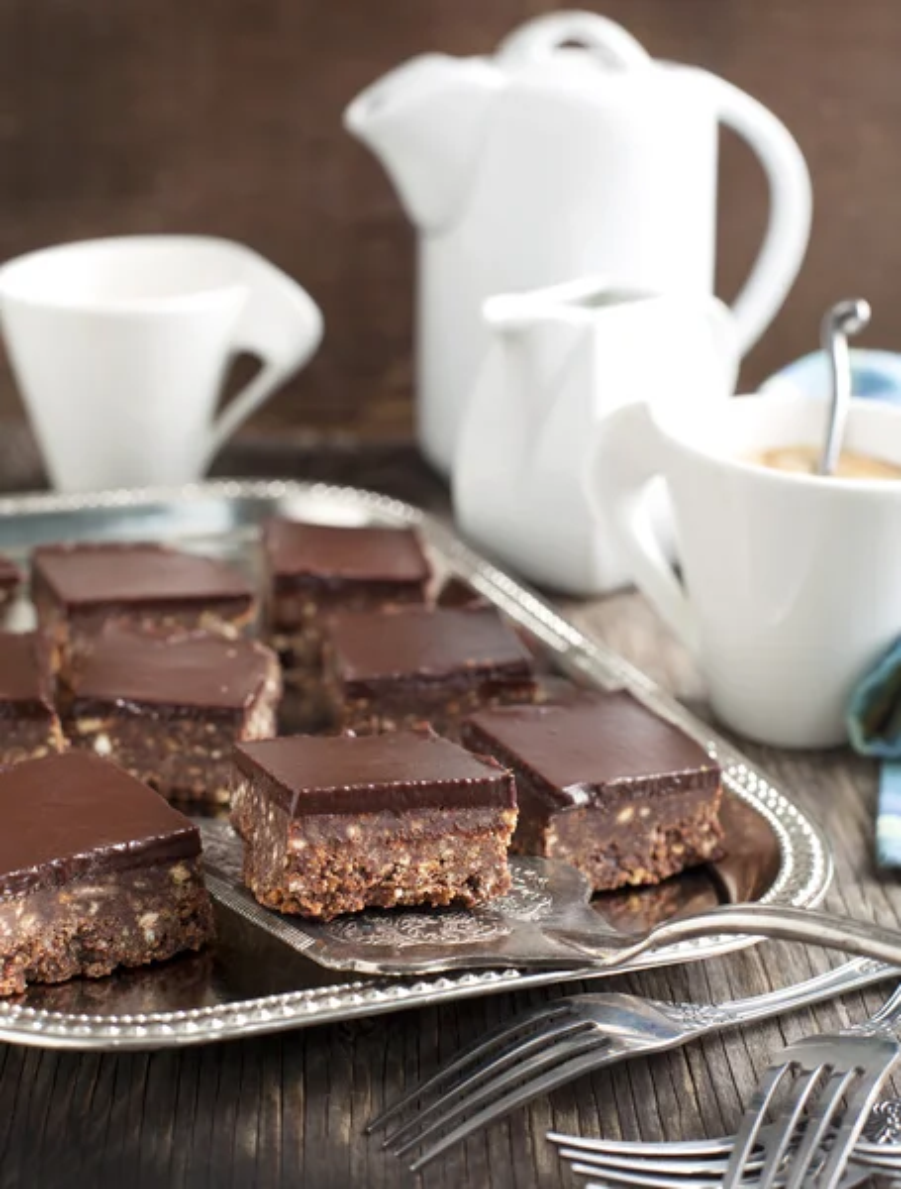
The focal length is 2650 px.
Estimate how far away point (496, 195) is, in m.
0.641
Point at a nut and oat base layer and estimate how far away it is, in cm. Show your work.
Location: (371, 857)
Edges: (244, 855), (505, 859)
Size in pixels = √((505 − 244)² + (859 − 855)²) = 261 px
Real size ≈ 4.7 cm
Depth = focal length × real size / size in pixels = 2650 × 4.7 / 261 = 47.7 cm
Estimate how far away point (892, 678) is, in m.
0.542
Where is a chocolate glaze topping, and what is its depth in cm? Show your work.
Location: (373, 773)
Edges: (238, 765), (511, 781)
Size in pixels = √((511 − 238)² + (781 − 765)²) = 273 px
Real size ≈ 4.9 cm
Depth = focal length × real size / size in pixels = 2650 × 4.9 / 273 = 47.6 cm
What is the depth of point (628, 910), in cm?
49.4
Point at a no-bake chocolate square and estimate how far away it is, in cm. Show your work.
Location: (371, 823)
Edges: (232, 817), (513, 827)
Size in pixels = √((513 − 232)² + (827 − 817)²) = 281 px
Real size ≈ 5.0 cm
Depth = focal length × real size / size in pixels = 2650 × 5.0 / 281 = 47.2 cm
